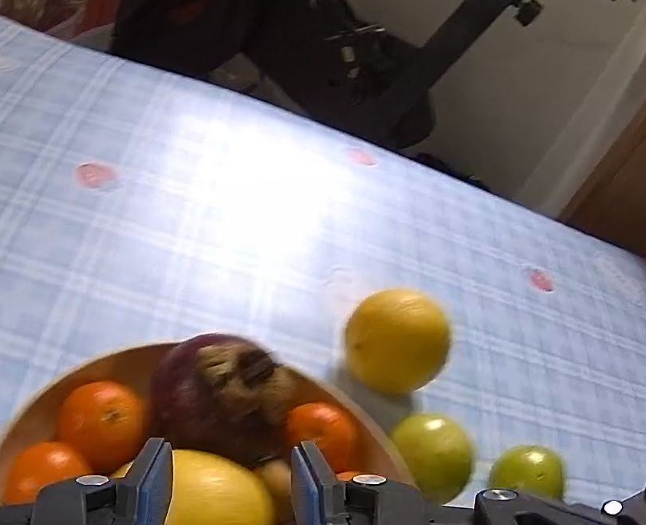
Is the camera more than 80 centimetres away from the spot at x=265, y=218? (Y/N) N
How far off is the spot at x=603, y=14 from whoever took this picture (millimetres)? 1078 millimetres
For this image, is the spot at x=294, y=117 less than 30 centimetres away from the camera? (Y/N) N
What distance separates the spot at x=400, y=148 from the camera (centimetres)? 115.7 centimetres
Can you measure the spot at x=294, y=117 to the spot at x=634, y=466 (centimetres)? 39.0 centimetres
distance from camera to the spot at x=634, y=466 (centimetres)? 38.0 centimetres
